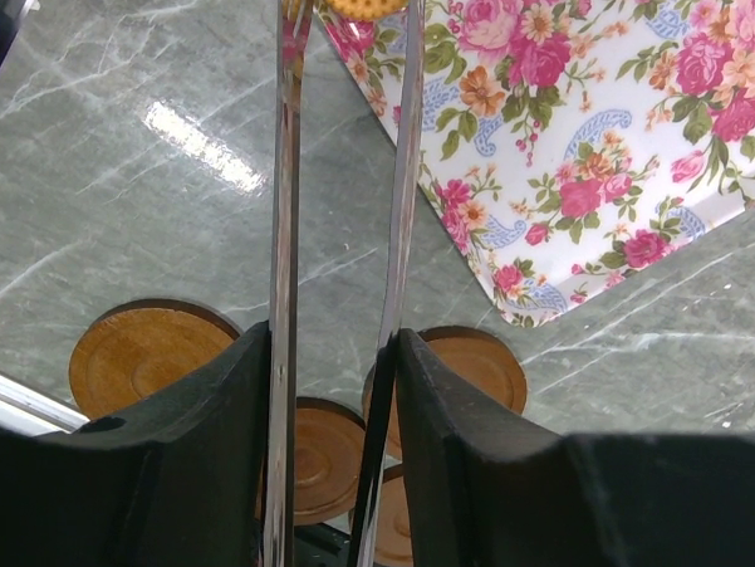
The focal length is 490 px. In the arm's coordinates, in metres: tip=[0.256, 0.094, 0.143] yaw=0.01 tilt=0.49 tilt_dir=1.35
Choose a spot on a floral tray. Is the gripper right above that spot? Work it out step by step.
Floral tray: at (591, 130)
Going straight down, the gripper lands at: (319, 213)
Error right in the picture ≈ 0.145 m
Error up in the picture ≈ 0.045 m
Picture right, in the arm's axes = (cos(yaw), sin(yaw)) = (cos(0.01), sin(0.01)) = (1.000, 0.010)
Picture up, in the arm's axes = (-sin(yaw), cos(yaw)) = (-0.010, 1.000)
Move = error right * picture right + error up * picture up = 0.145 * (1.000, 0.010) + 0.045 * (-0.010, 1.000) = (0.145, 0.046) m
Target = tip + move = (0.256, 0.094) + (0.145, 0.046) = (0.401, 0.140) m
Distance to move = sqrt(0.145^2 + 0.046^2) = 0.152 m
Lined up (within 0.02 m)? 0.152 >= 0.02, so no
